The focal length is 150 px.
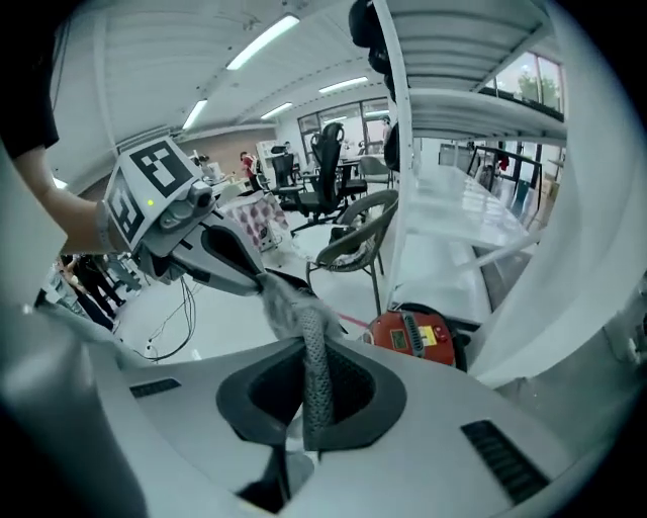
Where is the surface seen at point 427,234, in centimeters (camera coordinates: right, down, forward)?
(35.8, -9.0, 45.9)

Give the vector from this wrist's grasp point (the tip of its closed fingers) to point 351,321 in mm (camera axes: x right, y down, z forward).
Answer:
(188, 323, 796)

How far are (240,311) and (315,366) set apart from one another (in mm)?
1254

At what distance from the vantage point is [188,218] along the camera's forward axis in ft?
0.418

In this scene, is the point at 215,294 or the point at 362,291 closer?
the point at 362,291

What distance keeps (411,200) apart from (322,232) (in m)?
0.520

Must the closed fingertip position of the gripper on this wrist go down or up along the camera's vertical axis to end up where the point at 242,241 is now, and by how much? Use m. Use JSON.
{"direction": "up", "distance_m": 0.078}

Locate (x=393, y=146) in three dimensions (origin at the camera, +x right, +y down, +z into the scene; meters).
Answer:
(0.311, -0.497, 0.538)

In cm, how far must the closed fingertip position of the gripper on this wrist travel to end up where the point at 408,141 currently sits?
46.8

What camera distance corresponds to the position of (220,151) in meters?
2.940

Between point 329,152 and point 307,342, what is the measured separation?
1.487 m

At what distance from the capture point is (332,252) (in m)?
0.616

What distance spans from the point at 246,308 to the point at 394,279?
1.089 m

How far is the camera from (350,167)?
4.946ft

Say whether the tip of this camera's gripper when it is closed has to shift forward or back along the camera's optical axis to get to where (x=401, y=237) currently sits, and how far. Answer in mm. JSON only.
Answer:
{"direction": "forward", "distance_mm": 381}

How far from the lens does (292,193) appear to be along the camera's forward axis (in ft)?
4.426

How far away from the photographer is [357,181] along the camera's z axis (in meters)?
1.760

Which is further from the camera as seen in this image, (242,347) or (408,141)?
(242,347)

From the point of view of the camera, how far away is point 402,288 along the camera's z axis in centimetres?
66.9

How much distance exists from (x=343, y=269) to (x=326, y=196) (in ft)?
3.039

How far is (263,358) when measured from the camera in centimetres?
7.0

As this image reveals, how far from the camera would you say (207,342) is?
0.909 meters

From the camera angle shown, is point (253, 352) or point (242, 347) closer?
point (253, 352)

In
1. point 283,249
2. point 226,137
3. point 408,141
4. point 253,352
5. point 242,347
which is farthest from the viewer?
point 226,137

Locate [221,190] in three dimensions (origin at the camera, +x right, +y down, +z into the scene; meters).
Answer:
(-1.510, -1.054, 1.949)

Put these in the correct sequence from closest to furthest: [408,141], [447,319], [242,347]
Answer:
[408,141] → [447,319] → [242,347]

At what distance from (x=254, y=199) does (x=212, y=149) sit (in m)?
3.583
